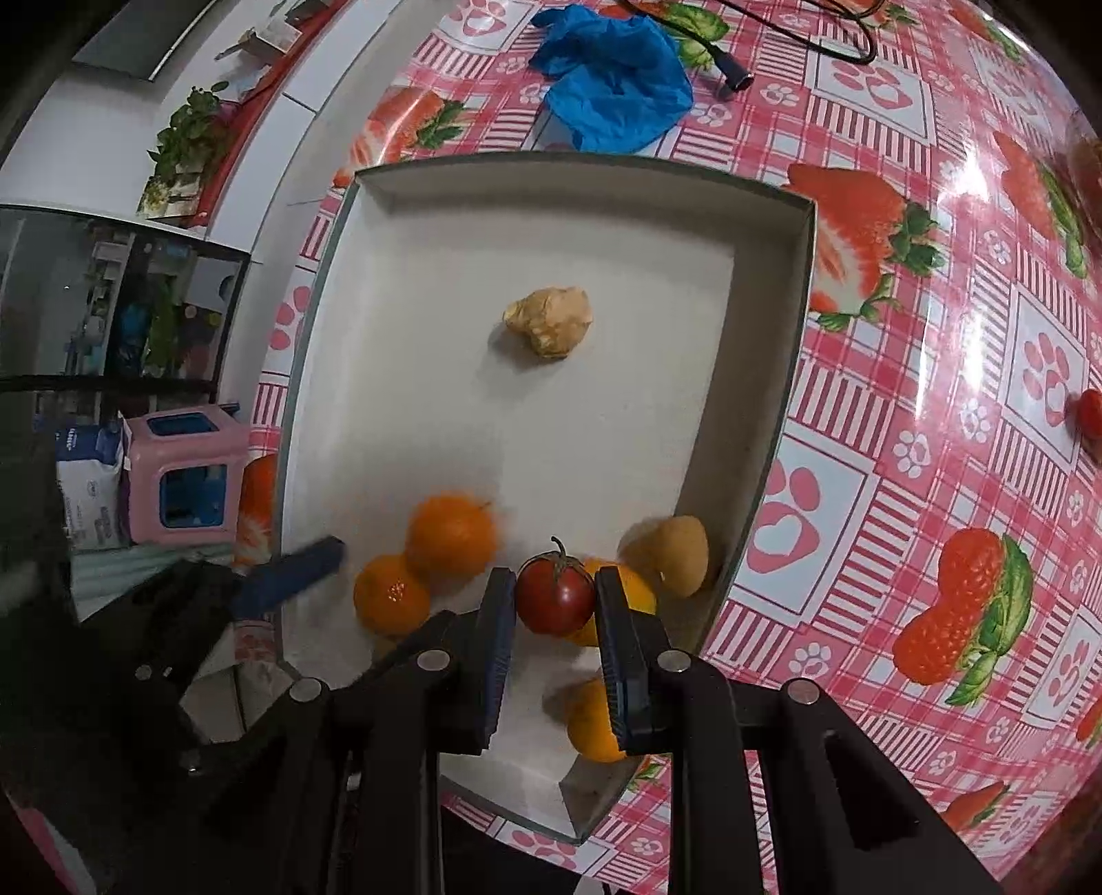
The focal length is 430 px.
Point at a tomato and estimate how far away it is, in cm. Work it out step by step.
Location: (556, 591)
Edge pixels: (524, 564), (584, 624)
Size in the image = √((584 - 524)² + (624 - 564)²) = 85 px
Real size ≈ 2.6 cm
Depth = focal length · real size / size in the image = 430 · 2.6 / 85 = 13.2 cm
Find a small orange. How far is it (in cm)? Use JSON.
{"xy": [388, 595], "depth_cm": 16.6}
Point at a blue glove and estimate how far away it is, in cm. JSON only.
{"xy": [618, 107], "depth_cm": 13.9}
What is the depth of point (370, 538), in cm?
20.4
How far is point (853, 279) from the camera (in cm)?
12.5
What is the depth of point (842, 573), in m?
0.134
